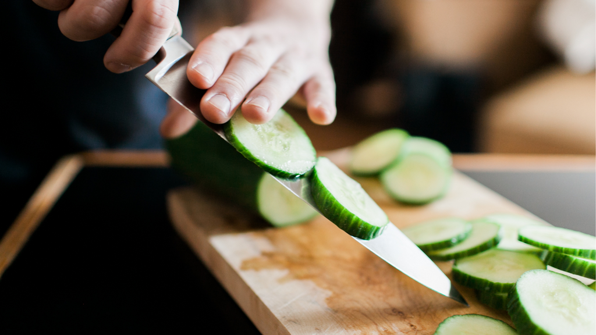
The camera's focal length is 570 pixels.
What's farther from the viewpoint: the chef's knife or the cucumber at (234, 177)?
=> cucumber
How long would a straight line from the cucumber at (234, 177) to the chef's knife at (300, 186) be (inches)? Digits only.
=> 3
